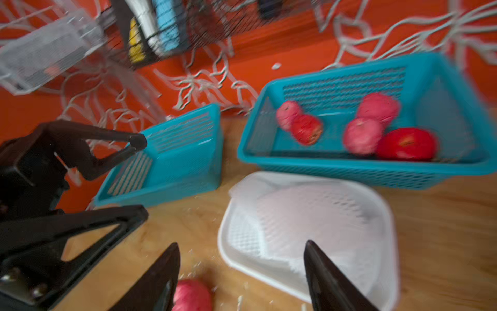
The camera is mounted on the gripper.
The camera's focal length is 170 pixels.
Query: How far is the basket near (442, 107) from the end of the gripper fingers? Tell me briefly.
Result: approx 391 mm
Query: Determine if the apple near (409, 144) is positioned left of the end effector. Write 1 for yes and 0 for no.
Result: 0
Query: What's the distance from my viewpoint to the apple near (409, 144)? Tell me briefly.
Result: Around 274 mm.
